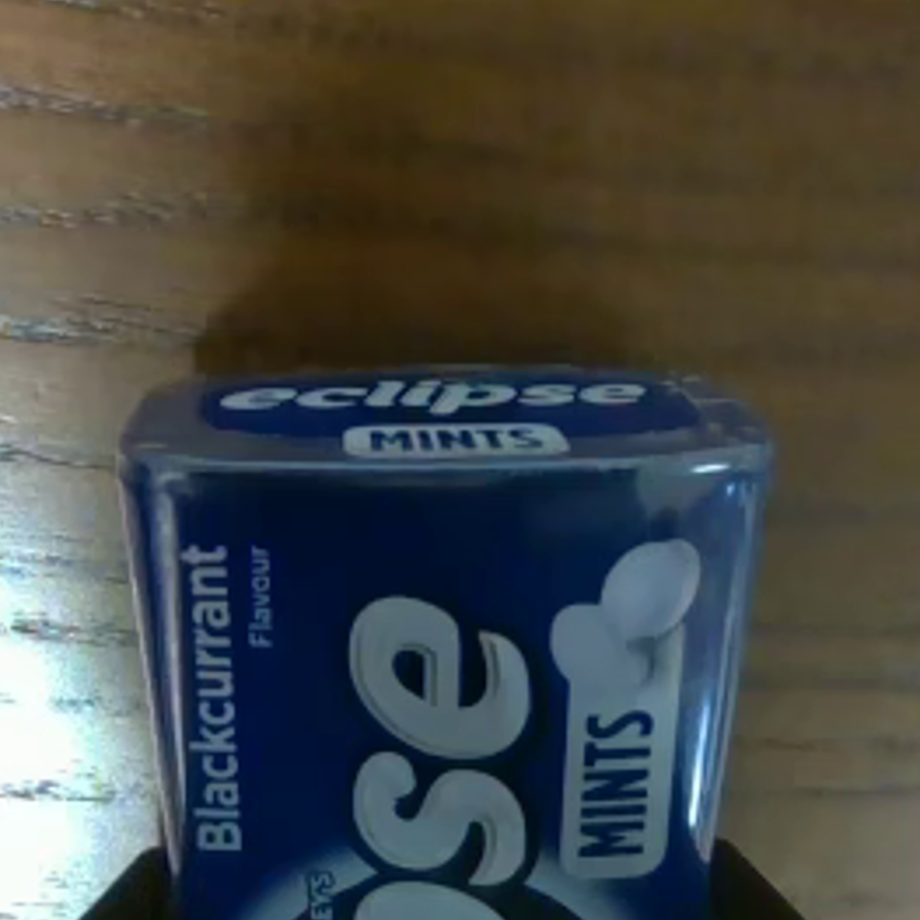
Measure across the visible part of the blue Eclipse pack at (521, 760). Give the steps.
Actual size ≈ 3.5 cm
Edge pixels: (159, 760), (722, 760)
Size in pixels = 722 − 159 = 563 px
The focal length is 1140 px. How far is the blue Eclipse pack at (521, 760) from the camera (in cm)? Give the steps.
Depth = focal length × actual size ÷ size in pixels = 1140 × 3.5 ÷ 563 = 7.1 cm
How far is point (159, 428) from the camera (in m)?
0.07
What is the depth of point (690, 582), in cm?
6.6
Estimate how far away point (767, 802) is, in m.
0.10
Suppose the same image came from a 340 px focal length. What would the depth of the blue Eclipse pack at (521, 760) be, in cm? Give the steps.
Depth = focal length × actual size ÷ size in pixels = 340 × 3.5 ÷ 563 = 2.1 cm
